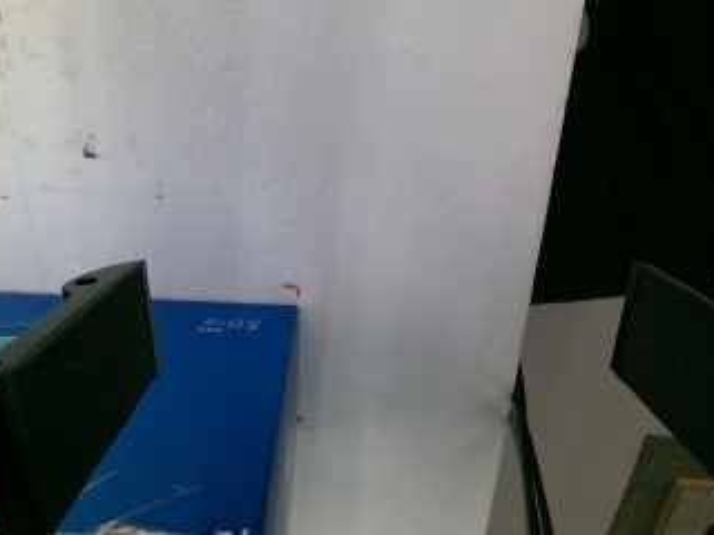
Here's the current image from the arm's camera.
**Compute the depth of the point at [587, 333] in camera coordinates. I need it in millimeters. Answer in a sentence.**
In camera coordinates, the point at [587, 333] has a depth of 1133 mm.

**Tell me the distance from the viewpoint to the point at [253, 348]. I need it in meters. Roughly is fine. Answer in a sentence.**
Looking through the camera, the point at [253, 348] is about 0.24 m away.

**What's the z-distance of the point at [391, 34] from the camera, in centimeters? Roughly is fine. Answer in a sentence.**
From where the picture was taken, the point at [391, 34] is about 25 cm away.

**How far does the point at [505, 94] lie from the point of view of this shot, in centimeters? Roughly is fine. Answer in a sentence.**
The point at [505, 94] appears at a camera distance of 26 cm.

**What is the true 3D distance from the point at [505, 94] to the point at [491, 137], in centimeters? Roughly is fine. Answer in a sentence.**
The point at [491, 137] lies at a distance from the point at [505, 94] of about 2 cm.

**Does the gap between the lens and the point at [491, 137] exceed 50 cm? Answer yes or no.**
no

